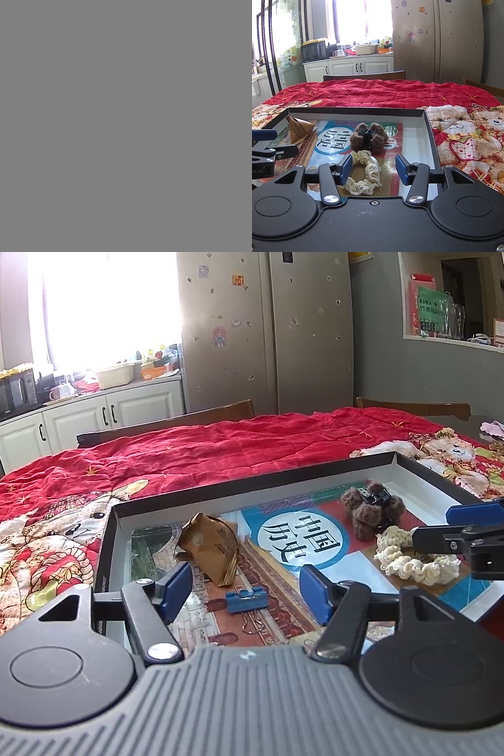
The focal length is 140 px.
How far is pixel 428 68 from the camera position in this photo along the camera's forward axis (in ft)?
3.978

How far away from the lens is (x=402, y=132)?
0.839 ft

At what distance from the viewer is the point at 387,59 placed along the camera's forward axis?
1.586 meters

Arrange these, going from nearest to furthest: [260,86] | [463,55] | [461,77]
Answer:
[463,55], [461,77], [260,86]

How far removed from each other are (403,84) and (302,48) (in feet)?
6.573

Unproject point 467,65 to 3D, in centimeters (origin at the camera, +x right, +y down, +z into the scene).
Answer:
(85.7, -57.0, 109.4)

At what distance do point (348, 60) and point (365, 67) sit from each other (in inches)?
10.21

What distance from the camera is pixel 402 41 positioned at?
1.137 meters

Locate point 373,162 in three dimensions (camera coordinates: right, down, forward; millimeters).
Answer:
(-5, 45, 175)

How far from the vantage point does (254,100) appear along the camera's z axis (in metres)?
2.222

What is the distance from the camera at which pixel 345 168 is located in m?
0.099

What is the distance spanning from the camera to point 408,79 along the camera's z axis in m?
1.315

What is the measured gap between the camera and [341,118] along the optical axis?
29.5 centimetres

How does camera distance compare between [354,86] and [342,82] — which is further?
[342,82]

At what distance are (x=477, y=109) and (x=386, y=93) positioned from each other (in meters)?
0.277

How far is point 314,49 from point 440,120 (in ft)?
6.697

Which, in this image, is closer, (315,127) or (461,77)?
(315,127)

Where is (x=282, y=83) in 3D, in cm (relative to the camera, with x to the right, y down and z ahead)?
(-133.0, -58.0, 162.8)

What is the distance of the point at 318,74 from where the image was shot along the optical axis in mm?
1862

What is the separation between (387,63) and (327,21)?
4.226ft

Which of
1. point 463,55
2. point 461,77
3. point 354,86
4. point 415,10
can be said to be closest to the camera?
point 354,86

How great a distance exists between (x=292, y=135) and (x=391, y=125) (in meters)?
0.191
